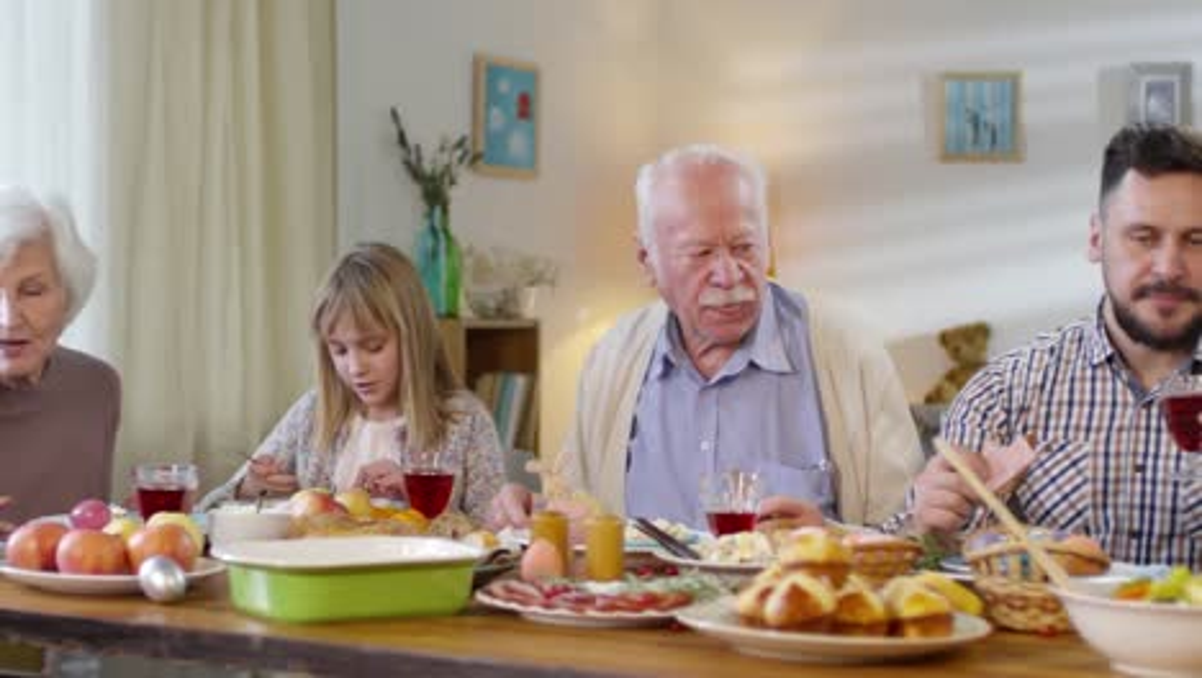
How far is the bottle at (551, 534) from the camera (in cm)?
226.8
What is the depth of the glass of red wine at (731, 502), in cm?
251.6
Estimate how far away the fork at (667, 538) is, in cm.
232.8
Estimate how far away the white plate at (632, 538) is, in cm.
253.3
